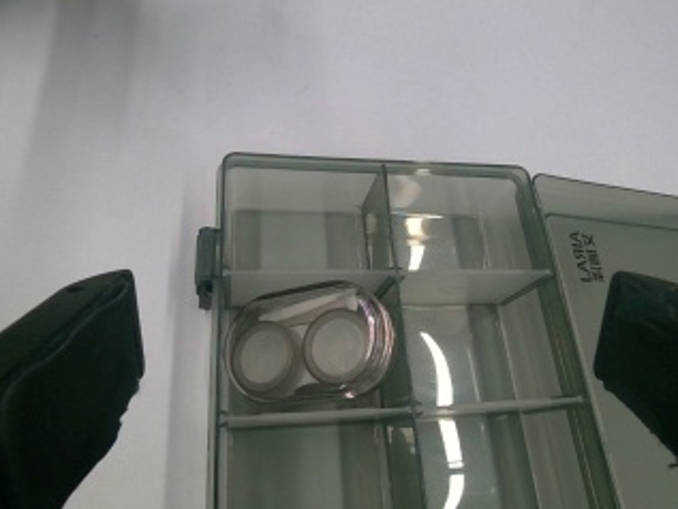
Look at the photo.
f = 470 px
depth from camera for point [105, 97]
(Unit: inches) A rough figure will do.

9

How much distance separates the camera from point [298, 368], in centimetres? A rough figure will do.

16

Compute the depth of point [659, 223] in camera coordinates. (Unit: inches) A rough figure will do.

10

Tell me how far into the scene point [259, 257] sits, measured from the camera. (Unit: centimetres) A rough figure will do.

21

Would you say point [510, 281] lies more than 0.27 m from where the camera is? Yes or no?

No.

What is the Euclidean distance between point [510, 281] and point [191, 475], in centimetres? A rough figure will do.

14

